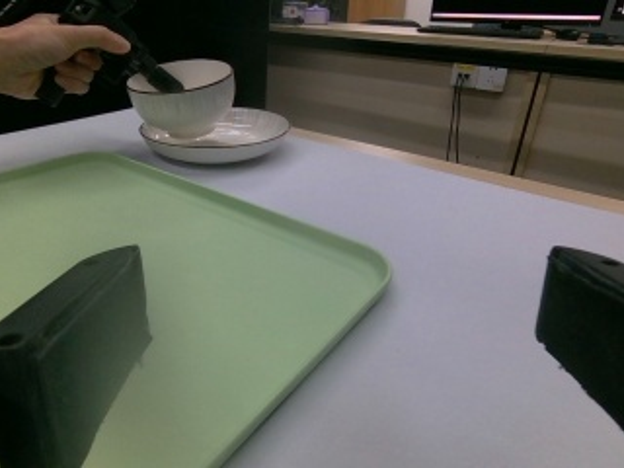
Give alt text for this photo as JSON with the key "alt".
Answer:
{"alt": "A hand-held black gripper at a white bowl on a plate, beside a green tray on a pale table"}
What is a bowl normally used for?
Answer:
It is used to hold food such as soup, rice or cereal.
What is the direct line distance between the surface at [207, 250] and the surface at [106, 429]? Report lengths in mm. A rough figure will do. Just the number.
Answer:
148
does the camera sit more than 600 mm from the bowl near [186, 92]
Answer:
No
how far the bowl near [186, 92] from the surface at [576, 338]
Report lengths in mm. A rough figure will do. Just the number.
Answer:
409
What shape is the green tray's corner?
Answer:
Rounded
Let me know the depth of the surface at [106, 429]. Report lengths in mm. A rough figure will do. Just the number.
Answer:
182
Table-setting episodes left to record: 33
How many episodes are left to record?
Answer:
33 episodes
